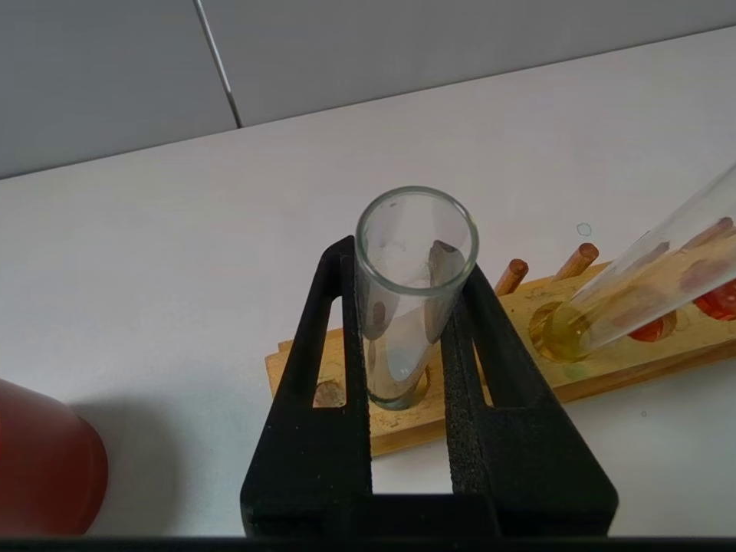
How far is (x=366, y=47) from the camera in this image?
0.297m

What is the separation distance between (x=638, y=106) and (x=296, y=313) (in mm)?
266

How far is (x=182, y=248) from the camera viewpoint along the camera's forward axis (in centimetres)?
29.3

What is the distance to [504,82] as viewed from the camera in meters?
0.345

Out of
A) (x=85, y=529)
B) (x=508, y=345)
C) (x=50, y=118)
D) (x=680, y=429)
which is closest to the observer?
(x=508, y=345)

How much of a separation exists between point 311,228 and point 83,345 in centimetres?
14.3

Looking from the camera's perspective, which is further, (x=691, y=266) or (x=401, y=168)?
(x=401, y=168)

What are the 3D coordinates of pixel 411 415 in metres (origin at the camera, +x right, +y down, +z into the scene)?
(0.014, 0.045, 0.162)

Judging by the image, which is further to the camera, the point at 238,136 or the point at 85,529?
the point at 238,136

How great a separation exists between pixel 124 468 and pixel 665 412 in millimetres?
269

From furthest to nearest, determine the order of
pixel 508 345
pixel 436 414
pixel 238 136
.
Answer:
pixel 238 136
pixel 436 414
pixel 508 345

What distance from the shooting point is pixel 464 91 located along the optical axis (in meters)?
0.342

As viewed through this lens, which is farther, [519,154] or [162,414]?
[519,154]

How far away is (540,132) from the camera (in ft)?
1.069

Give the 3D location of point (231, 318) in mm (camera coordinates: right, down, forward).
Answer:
(-76, 24, 274)

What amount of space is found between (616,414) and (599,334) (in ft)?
0.414

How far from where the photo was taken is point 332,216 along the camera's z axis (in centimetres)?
30.1

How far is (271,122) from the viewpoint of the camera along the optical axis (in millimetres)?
332

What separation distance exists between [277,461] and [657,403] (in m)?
0.241

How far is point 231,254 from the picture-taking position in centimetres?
29.1

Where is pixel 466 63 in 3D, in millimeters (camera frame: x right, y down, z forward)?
(66, -142, 331)

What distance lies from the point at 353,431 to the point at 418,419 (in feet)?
0.289

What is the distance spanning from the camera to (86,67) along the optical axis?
25.8cm
